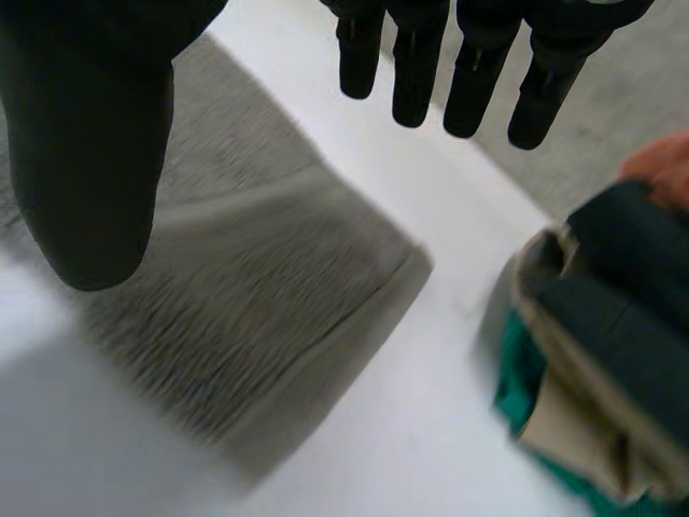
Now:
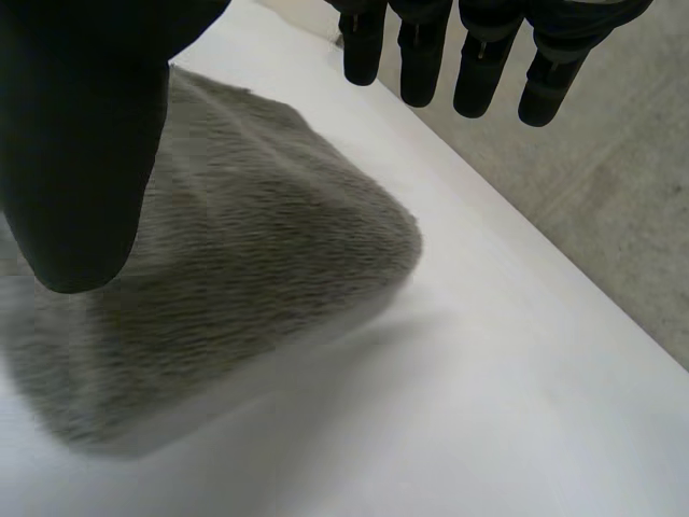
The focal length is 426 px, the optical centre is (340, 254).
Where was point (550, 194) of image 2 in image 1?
out of view
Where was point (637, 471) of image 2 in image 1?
[350, 143]
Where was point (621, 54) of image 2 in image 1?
out of view
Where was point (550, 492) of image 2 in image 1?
[243, 132]
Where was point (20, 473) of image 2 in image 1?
out of view
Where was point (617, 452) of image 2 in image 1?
[334, 131]
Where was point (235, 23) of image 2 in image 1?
out of view
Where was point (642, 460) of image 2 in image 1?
[359, 140]
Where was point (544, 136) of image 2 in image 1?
out of view
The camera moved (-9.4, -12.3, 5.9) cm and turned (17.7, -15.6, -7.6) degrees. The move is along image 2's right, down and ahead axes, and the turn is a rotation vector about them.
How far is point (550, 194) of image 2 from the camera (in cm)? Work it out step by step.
In image 1: out of view, so can't triangulate
Depth ≈ 62.6 cm
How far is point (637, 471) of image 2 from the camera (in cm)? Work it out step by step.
In image 1: (350, 143)
Lens distortion: small
With the camera's turn undone = (350, 143) rotated by (-17.7, 15.6, 7.6) degrees = (474, 286)
Shift in y = 286 - 471 = -185 px
Pixels from centre = 286 - 254 = 32 px
Depth = (focal length * move down - pixels from centre * move ahead) / shift = (426 * (-12.3) - 32 * 5.9) / (-185) = (-5239.8 - 188.8) / (-185) = -5428.6 / (-185) = 29.3 cm
